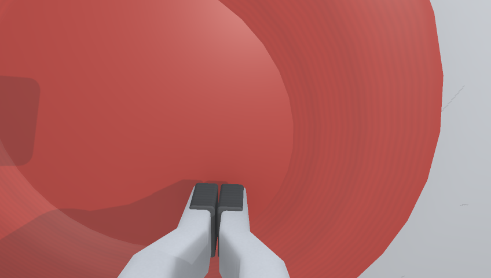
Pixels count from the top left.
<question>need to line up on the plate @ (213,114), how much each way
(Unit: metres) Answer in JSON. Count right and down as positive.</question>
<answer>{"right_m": -0.002, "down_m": -0.041}</answer>
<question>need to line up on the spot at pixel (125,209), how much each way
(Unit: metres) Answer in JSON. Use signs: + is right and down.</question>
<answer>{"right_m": -0.047, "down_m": 0.011}</answer>
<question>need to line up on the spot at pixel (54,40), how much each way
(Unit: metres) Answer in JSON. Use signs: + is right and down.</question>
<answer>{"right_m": -0.060, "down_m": -0.069}</answer>
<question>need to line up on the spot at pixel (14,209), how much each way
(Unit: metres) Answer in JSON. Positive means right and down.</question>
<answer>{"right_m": -0.101, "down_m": 0.010}</answer>
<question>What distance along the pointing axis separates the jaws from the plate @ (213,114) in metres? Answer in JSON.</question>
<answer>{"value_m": 0.008}</answer>
